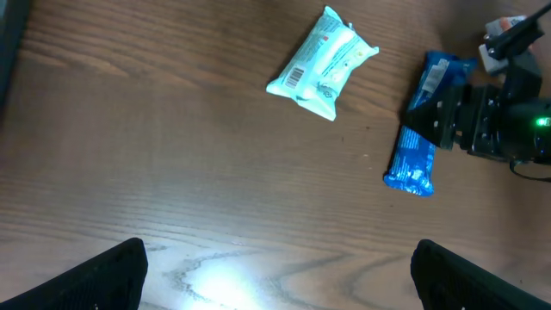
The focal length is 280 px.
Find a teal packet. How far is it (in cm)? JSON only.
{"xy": [333, 52], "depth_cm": 31.6}
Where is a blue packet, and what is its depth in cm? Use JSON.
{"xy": [448, 70], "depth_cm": 35.0}
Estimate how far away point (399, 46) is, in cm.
37.3
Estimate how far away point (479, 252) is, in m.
0.397
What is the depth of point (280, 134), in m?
0.337
